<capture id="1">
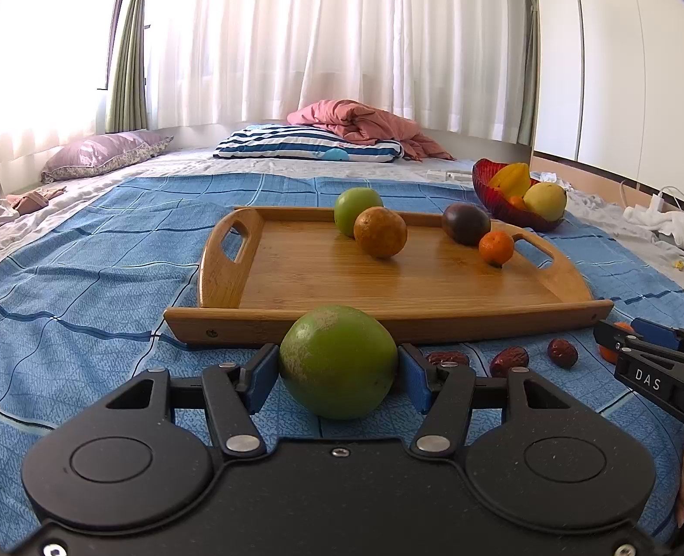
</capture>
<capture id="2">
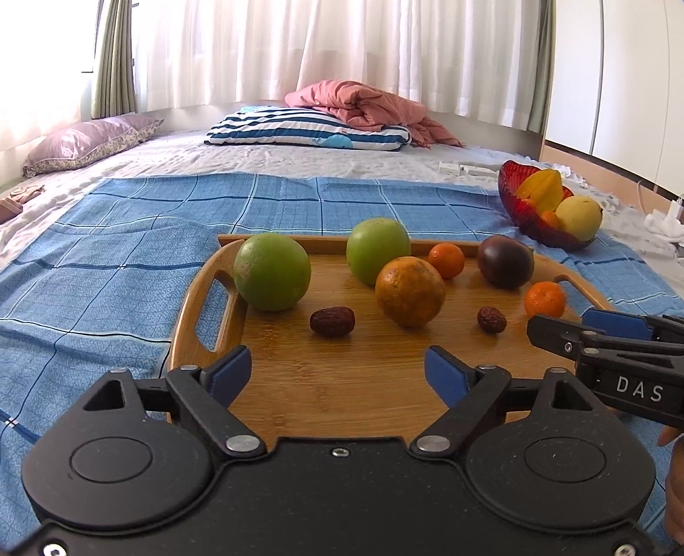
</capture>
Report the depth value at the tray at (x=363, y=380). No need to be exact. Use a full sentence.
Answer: From the viewpoint of this photo, the tray at (x=363, y=380) is 0.20 m away.
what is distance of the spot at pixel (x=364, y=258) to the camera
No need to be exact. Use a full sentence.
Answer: From the viewpoint of this photo, the spot at pixel (x=364, y=258) is 0.28 m away.
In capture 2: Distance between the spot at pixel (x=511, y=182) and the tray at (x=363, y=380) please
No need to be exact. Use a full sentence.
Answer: Going straight from the spot at pixel (x=511, y=182) to the tray at (x=363, y=380) covers 0.50 m.
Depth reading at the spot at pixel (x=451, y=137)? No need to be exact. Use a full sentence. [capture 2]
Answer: From where the picture was taken, the spot at pixel (x=451, y=137) is about 1.38 m away.
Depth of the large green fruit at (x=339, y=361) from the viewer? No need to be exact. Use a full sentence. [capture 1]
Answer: The estimated depth of the large green fruit at (x=339, y=361) from the camera is 0.13 m.
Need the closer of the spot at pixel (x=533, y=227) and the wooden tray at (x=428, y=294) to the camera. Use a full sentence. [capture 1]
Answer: Between the wooden tray at (x=428, y=294) and the spot at pixel (x=533, y=227), the nearer to the camera turns out to be the wooden tray at (x=428, y=294).
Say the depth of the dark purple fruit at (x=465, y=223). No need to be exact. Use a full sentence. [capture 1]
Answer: The z-distance from the camera to the dark purple fruit at (x=465, y=223) is 0.38 m.
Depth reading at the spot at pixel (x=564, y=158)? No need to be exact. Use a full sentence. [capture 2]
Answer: From where the picture was taken, the spot at pixel (x=564, y=158) is about 1.29 m away.
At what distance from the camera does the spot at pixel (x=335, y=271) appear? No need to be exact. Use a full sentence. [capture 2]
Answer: In camera coordinates, the spot at pixel (x=335, y=271) has a depth of 0.31 m.
